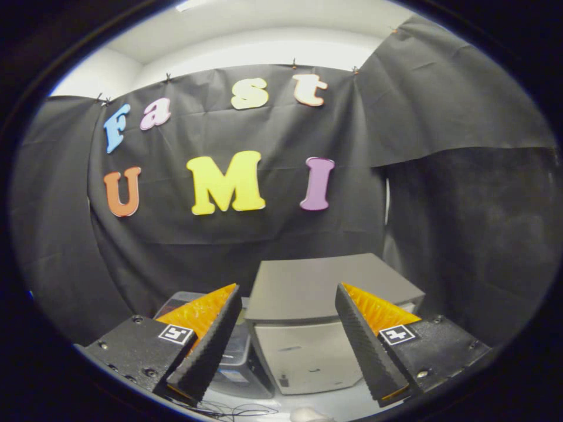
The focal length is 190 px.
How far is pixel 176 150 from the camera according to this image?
0.410m

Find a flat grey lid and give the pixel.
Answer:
(322, 286)

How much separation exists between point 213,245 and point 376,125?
0.560 meters

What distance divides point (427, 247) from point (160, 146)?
748 millimetres

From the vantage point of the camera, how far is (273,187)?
44.7cm

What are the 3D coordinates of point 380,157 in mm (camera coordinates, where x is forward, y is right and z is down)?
(418, 252, -158)

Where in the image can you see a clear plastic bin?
(239, 357)

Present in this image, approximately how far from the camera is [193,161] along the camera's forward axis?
1.367ft

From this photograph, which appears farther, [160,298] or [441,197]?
[160,298]

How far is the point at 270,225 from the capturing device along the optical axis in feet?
1.523

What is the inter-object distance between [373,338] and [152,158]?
57.7 centimetres

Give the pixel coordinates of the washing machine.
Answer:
[308, 352]

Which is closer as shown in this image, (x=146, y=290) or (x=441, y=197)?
(x=441, y=197)

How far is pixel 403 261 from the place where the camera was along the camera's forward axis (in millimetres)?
426

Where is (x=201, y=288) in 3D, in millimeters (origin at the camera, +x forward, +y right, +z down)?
(468, -235, 255)

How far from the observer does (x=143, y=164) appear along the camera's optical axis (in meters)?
0.408

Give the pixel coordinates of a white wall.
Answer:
(239, 36)

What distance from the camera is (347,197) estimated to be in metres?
0.466

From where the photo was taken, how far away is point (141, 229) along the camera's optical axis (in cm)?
43.8

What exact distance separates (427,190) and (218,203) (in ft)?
1.643

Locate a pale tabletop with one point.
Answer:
(333, 404)
